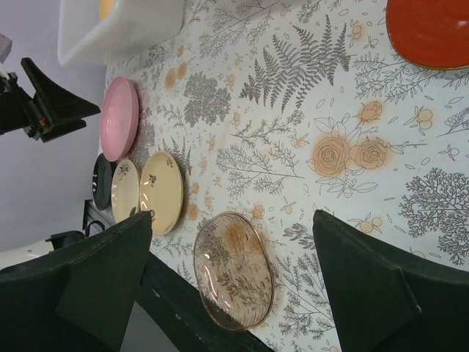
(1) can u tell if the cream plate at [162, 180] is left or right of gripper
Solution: Left
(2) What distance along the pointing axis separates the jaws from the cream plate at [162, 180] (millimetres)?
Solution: 263 millimeters
